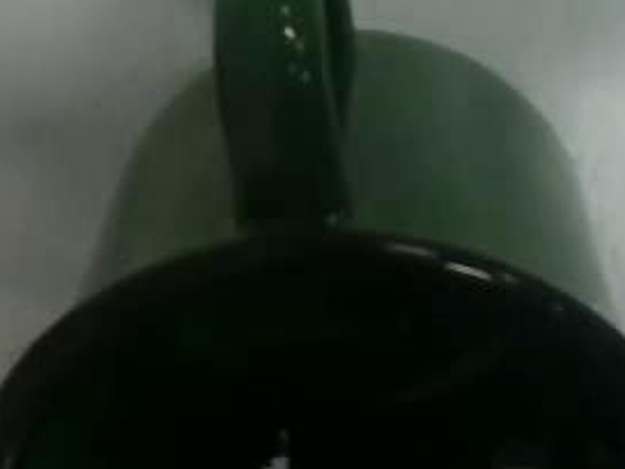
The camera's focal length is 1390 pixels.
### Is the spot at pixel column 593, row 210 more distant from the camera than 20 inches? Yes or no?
No

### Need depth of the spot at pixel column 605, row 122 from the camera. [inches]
Approximately 9.8 inches

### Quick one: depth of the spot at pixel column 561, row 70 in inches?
Approximately 9.6 inches

